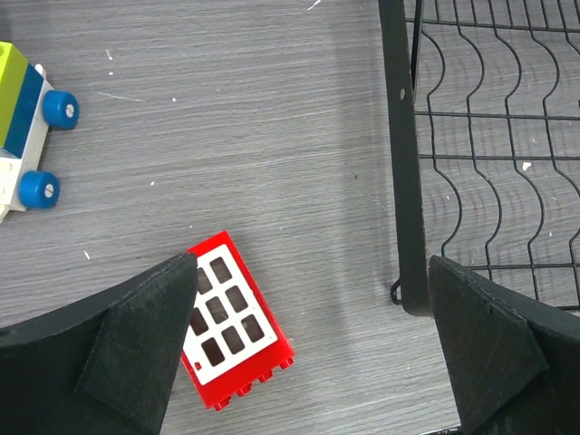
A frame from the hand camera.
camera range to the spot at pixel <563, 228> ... 31.3 centimetres
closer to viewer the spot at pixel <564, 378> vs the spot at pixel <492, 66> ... The spot at pixel <564, 378>
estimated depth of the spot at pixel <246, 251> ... 30.0 centimetres
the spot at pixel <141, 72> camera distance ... 33.1 centimetres
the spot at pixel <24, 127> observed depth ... 27.9 centimetres
